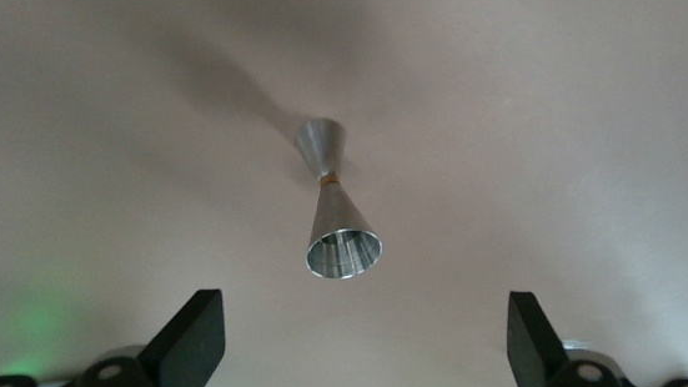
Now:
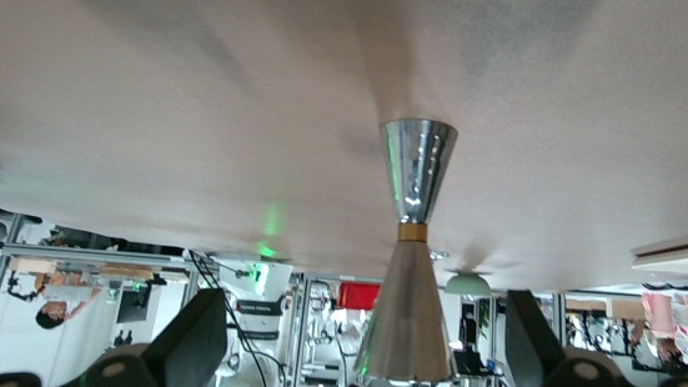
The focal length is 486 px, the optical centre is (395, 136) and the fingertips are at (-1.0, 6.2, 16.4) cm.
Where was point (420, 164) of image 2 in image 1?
[325, 138]
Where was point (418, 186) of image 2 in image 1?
[328, 154]
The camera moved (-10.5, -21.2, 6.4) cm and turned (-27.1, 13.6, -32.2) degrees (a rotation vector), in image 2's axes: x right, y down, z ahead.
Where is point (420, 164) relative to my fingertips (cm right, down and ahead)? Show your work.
In image 1: (325, 138)
Lens distortion: small
With the camera's turn undone = (325, 138) rotated by (27.1, -13.6, 32.2) degrees = (271, -192)
Disparity in y = -192 - 164 = -356 px
Pixels from centre = -192 - 136 = -328 px
Depth = (focal length · move down - pixels from centre · move ahead) / disparity = (486 · (-21.2) - (-328) · 6.4) / (-356) = (-10303.2 - (-2099.2)) / (-356) = -8204 / (-356) = 23.0 cm
Right of the camera = (x - centre x) · depth / focal length = (420 - 395) · 23.0 / 486 = 1.2 cm
Down from the camera = (y - centre y) · depth / focal length = (164 - 136) · 23.0 / 486 = 1.3 cm
From the fingertips = (right, down, depth) - fingertips = (1.2, 1.3, 23.0) - (-1.0, 6.2, 16.4) = (2.2, -4.9, 6.6) cm
Between the fingers? no
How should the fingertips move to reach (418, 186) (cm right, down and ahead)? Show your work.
In image 1: (328, 154)
Lens distortion: small
With the camera's turn undone = (328, 154) rotated by (27.1, -13.6, 32.2) degrees = (265, -171)
Disparity in y = -171 - 186 = -357 px
Pixels from centre = -171 - 136 = -307 px
Depth = (focal length · move down - pixels from centre · move ahead) / disparity = (486 · (-21.2) - (-307) · 6.4) / (-357) = (-10303.2 - (-1964.8)) / (-357) = -8338.4 / (-357) = 23.4 cm
Right of the camera = (x - centre x) · depth / focal length = (418 - 395) · 23.4 / 486 = 1.1 cm
Down from the camera = (y - centre y) · depth / focal length = (186 - 136) · 23.4 / 486 = 2.4 cm
From the fingertips = (right, down, depth) - fingertips = (1.1, 2.4, 23.4) - (-1.0, 6.2, 16.4) = (2.1, -3.8, 7.0) cm
Between the fingers? no
